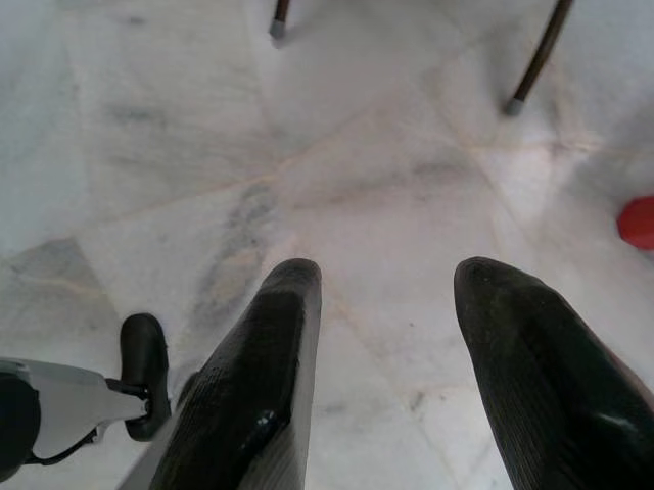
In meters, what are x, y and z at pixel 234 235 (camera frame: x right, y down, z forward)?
(-0.148, -0.009, 0.692)

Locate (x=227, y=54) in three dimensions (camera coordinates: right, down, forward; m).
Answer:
(-0.166, -0.323, 0.719)

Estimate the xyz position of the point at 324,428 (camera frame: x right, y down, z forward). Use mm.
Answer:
(2, 300, 662)

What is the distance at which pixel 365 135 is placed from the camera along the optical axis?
70.7 centimetres

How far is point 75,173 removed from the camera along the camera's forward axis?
0.719 meters

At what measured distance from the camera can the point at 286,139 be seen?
702mm

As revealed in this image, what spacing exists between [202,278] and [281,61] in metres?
0.394

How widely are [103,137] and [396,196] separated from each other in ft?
1.689

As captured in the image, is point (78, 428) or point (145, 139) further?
point (145, 139)

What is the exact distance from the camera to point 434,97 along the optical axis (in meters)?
0.708

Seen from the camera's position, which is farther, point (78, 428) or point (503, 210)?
point (503, 210)

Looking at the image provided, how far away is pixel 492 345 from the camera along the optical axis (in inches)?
3.07

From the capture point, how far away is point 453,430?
2.142 ft

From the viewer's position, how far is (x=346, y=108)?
711 mm

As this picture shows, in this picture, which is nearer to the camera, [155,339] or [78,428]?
[78,428]

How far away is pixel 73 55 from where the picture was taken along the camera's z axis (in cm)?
73.9

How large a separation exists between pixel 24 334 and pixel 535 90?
37.85 inches

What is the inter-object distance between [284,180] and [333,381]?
1.109 ft

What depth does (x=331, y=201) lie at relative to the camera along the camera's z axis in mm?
691

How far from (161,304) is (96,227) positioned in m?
0.176

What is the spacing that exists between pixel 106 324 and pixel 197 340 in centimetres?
15.6
